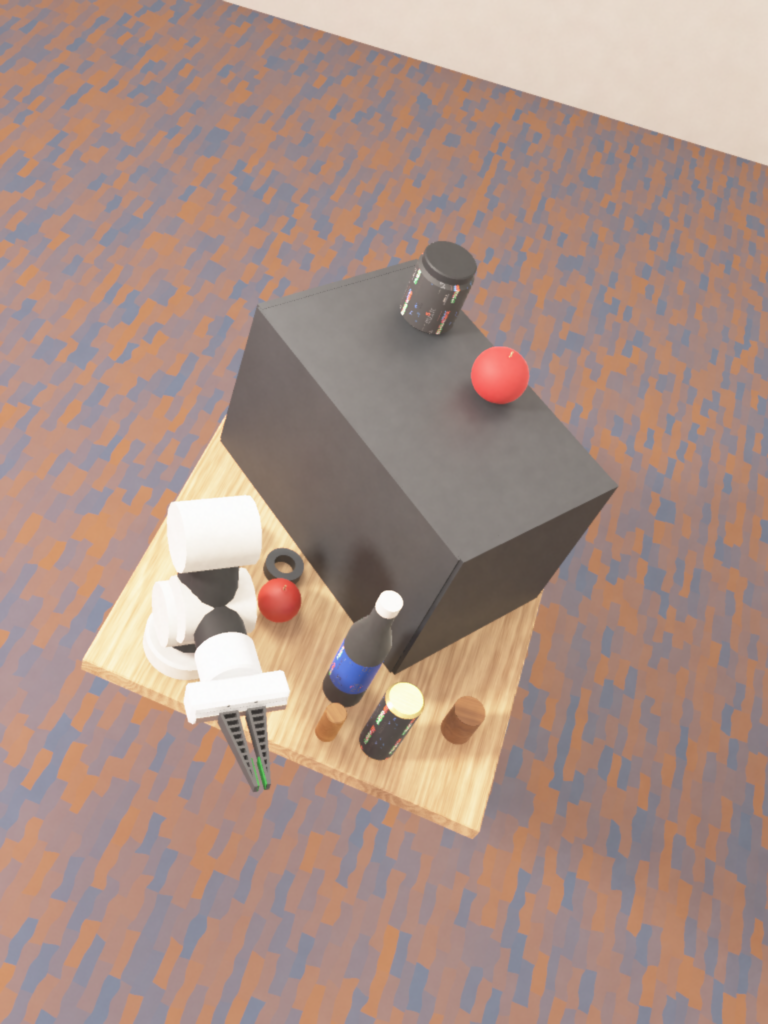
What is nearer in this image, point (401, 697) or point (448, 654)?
point (401, 697)

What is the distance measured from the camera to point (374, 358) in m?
1.58

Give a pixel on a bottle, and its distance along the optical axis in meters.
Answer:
(362,653), 1.472 meters

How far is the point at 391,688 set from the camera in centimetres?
146.2

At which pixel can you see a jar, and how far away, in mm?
[438,287], 1576 mm

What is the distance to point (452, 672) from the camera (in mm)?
1666

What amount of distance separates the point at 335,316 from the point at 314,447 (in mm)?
191

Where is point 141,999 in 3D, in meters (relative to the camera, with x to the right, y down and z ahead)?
(-0.420, 0.845, 1.977)

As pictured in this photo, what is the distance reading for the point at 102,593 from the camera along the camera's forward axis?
2429 millimetres

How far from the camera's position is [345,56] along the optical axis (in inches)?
156.17

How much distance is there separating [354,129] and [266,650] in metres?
2.57

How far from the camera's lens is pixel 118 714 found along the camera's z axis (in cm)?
227.7

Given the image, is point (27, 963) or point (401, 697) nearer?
point (401, 697)

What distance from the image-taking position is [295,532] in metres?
1.71

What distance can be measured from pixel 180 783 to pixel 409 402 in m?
1.05

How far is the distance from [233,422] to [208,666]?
49.4 centimetres

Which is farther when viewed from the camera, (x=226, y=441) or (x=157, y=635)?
(x=226, y=441)

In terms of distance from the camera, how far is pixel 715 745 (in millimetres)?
2662

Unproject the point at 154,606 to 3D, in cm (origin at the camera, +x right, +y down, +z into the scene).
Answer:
(-30.2, 12.4, 150.1)
